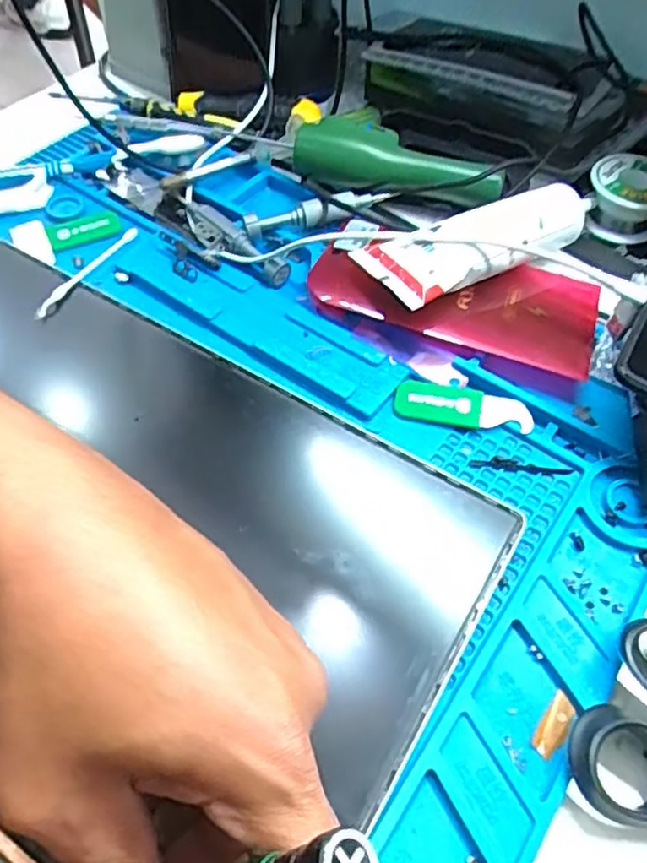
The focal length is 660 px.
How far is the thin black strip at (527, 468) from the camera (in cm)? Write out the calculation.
Edges: (470, 460), (572, 473)
Physical span across the line of sight ≈ 5.1 cm
Span in pixels = √((572 - 470)² + (473 - 460)²) = 103 px
Distance from the camera = focal length · physical span / span in pixels = 660 · 5.1 / 103 = 32.7 cm
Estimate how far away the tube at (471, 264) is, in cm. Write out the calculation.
Edges: (372, 277), (589, 205)
Physical span across the line of sight ≈ 13.5 cm
Span in pixels = √((589 - 372)² + (277 - 205)²) = 229 px
Distance from the camera = focal length · physical span / span in pixels = 660 · 13.5 / 229 = 38.9 cm
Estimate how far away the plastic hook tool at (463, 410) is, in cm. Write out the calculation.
Edges: (393, 399), (532, 419)
Physical span across the line of sight ≈ 7.4 cm
Span in pixels = √((532 - 393)² + (419 - 399)²) = 140 px
Distance from the camera = focal length · physical span / span in pixels = 660 · 7.4 / 140 = 34.9 cm
